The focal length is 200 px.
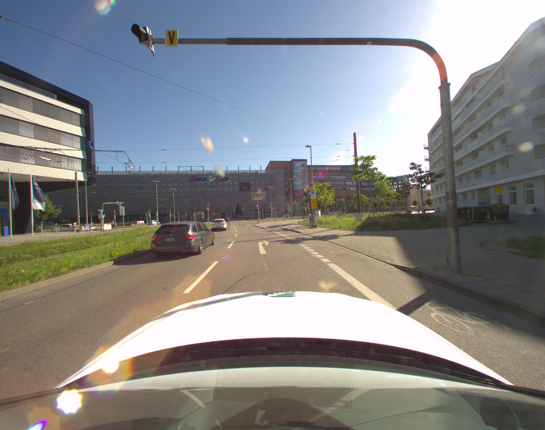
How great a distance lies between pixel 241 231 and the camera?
21026mm

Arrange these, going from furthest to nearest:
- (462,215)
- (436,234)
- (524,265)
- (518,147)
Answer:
(518,147), (462,215), (436,234), (524,265)

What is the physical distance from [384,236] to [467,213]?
33.5ft

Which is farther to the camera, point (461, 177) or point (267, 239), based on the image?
point (461, 177)

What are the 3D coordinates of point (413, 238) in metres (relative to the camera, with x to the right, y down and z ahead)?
(6.41, 1.14, 9.53)

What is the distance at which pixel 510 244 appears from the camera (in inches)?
265

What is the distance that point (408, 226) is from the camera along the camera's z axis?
48.3ft

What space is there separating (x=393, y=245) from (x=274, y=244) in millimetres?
5434

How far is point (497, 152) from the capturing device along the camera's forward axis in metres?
25.2

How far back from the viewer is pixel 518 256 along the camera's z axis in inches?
207

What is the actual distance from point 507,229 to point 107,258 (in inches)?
736

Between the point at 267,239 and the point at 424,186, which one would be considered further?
the point at 424,186

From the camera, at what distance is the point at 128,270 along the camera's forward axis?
6.16m

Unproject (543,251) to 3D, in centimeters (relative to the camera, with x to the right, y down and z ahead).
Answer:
(738, 102, 563)

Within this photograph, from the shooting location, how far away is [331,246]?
9.61 metres

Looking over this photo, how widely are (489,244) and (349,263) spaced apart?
5343 mm

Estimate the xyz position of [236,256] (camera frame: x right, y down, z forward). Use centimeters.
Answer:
(-152, 162, 775)

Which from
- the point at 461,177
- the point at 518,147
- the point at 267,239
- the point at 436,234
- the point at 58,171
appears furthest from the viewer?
the point at 461,177

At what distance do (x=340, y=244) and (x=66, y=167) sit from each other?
42.9 metres

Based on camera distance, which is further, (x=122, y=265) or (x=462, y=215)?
(x=462, y=215)

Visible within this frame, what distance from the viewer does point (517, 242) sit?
6.85 meters

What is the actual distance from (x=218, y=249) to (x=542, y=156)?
31.8 metres

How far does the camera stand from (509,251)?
5.90 meters
